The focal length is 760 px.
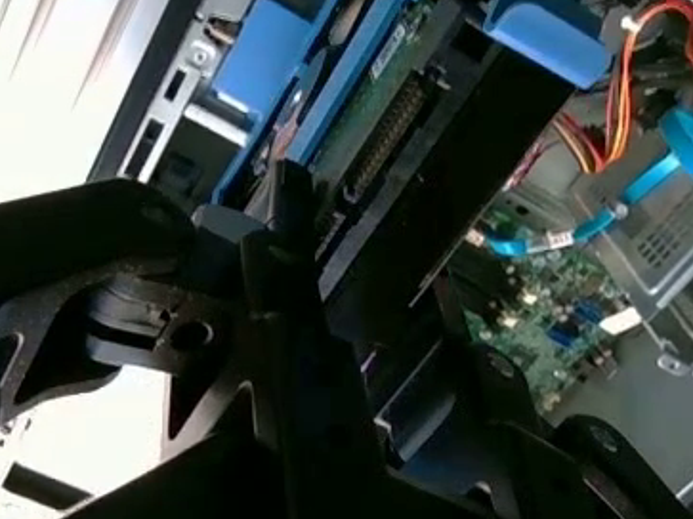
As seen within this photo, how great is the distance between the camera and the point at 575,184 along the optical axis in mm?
481

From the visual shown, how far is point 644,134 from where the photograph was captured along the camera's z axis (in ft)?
1.450

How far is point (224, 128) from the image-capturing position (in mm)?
290

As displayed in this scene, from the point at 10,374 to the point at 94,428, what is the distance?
30.4cm

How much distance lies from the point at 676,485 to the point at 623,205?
0.152m

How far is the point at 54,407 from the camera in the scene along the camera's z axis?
0.364 meters

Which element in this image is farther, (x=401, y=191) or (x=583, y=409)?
(x=583, y=409)

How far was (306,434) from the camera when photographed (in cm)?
8.2

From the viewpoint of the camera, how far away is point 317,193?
0.485 feet

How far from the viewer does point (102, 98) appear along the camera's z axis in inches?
17.81

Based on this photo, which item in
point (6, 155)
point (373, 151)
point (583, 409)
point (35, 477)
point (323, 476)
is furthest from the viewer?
point (583, 409)

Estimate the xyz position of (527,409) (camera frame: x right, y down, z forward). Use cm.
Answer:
(2.9, 2.4, 12.1)

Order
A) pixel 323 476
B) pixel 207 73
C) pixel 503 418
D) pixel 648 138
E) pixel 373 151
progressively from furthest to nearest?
pixel 648 138 > pixel 207 73 > pixel 373 151 > pixel 503 418 > pixel 323 476

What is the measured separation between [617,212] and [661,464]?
0.151 meters

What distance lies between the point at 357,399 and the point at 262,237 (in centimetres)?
4.0

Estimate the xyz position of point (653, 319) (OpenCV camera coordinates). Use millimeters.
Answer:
(152, 30, 383)

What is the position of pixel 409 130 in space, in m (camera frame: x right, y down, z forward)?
(0.011, -0.022, 0.132)

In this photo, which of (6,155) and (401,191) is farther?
(6,155)

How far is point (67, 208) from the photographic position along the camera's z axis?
0.098m

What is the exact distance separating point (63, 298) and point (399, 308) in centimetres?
6.5

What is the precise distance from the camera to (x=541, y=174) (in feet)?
1.578

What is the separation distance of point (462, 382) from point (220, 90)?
0.187m
